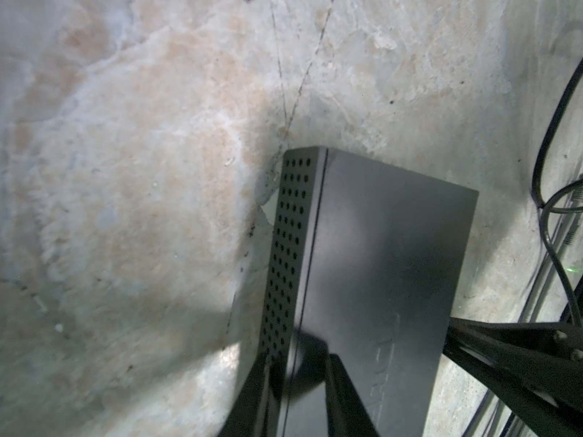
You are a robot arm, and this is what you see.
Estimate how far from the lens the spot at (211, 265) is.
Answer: about 9.2 centimetres
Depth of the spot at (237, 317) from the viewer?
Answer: about 10.0 centimetres
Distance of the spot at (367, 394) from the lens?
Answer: about 10.6 centimetres
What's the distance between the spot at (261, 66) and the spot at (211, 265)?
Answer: about 7.0 centimetres
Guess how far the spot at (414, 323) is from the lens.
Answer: about 11.4 centimetres
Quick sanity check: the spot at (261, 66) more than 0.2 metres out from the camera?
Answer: no
